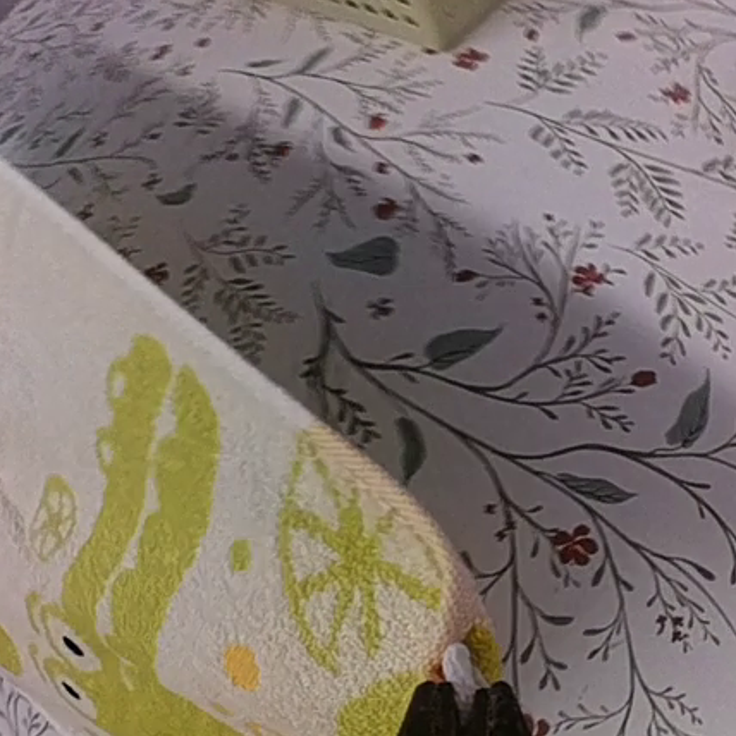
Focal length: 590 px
Which half of the frame is the better place to drop a tool that must not touch the part of the flowered table cover at (669, 339), right or left?

left

If the robot was trying to centre the flowered table cover at (669, 339), did its aim overshoot to the left?

yes

The towel at (219, 597) sits toward which compass direction, west or east, if this photo was taken with the camera level and looking south?

east

